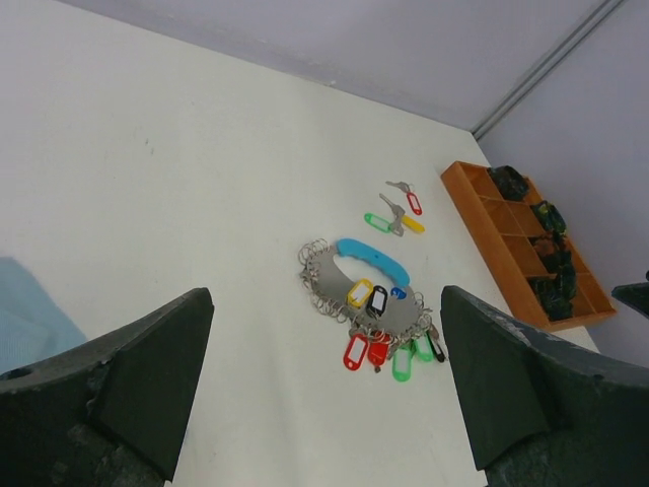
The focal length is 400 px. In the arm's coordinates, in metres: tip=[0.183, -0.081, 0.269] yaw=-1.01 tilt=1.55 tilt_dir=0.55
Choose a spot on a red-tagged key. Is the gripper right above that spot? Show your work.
Red-tagged key: at (357, 349)
Going straight down, the gripper lands at: (178, 436)
Gap right in the picture ~ 0.181 m
Gap up in the picture ~ 0.112 m
Picture right, in the arm's axes = (cos(yaw), sin(yaw)) = (cos(-1.01), sin(-1.01)) = (0.532, -0.847)
Picture up, in the arm's axes = (-sin(yaw), cos(yaw)) = (0.847, 0.532)
Move = gap right * picture right + gap up * picture up = 0.181 * (0.532, -0.847) + 0.112 * (0.847, 0.532) = (0.191, -0.094) m
New position = tip + move = (0.183, -0.081) + (0.191, -0.094) = (0.374, -0.175) m
Distance to move = sqrt(0.191**2 + (-0.094)**2) = 0.213 m
Lined up (within 0.02 m)? 0.213 >= 0.02, so no
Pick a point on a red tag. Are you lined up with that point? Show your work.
Red tag: at (377, 354)
Going straight down, the gripper lands at: (178, 436)
Gap right in the picture ~ 0.208 m
Gap up in the picture ~ 0.110 m
Picture right, in the arm's axes = (cos(yaw), sin(yaw)) = (cos(-1.01), sin(-1.01)) = (0.532, -0.847)
Picture up, in the arm's axes = (-sin(yaw), cos(yaw)) = (0.847, 0.532)
Move = gap right * picture right + gap up * picture up = 0.208 * (0.532, -0.847) + 0.110 * (0.847, 0.532) = (0.204, -0.118) m
New position = tip + move = (0.183, -0.081) + (0.204, -0.118) = (0.387, -0.199) m
Distance to move = sqrt(0.204**2 + (-0.118)**2) = 0.236 m
Lined up (within 0.02 m)? 0.236 >= 0.02, so no
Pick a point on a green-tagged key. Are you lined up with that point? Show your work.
Green-tagged key: at (402, 364)
Going straight down, the gripper lands at: (178, 436)
Gap right in the picture ~ 0.245 m
Gap up in the picture ~ 0.104 m
Picture right, in the arm's axes = (cos(yaw), sin(yaw)) = (cos(-1.01), sin(-1.01)) = (0.532, -0.847)
Picture up, in the arm's axes = (-sin(yaw), cos(yaw)) = (0.847, 0.532)
Move = gap right * picture right + gap up * picture up = 0.245 * (0.532, -0.847) + 0.104 * (0.847, 0.532) = (0.218, -0.152) m
New position = tip + move = (0.183, -0.081) + (0.218, -0.152) = (0.401, -0.233) m
Distance to move = sqrt(0.218**2 + (-0.152)**2) = 0.266 m
Lined up (within 0.02 m)? 0.266 >= 0.02, so no
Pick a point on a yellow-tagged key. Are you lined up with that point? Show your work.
Yellow-tagged key: at (357, 296)
Going straight down, the gripper lands at: (178, 436)
Gap right in the picture ~ 0.179 m
Gap up in the picture ~ 0.177 m
Picture right, in the arm's axes = (cos(yaw), sin(yaw)) = (cos(-1.01), sin(-1.01)) = (0.532, -0.847)
Picture up, in the arm's axes = (-sin(yaw), cos(yaw)) = (0.847, 0.532)
Move = gap right * picture right + gap up * picture up = 0.179 * (0.532, -0.847) + 0.177 * (0.847, 0.532) = (0.245, -0.057) m
New position = tip + move = (0.183, -0.081) + (0.245, -0.057) = (0.428, -0.138) m
Distance to move = sqrt(0.245**2 + (-0.057)**2) = 0.252 m
Lined up (within 0.02 m)? 0.252 >= 0.02, so no
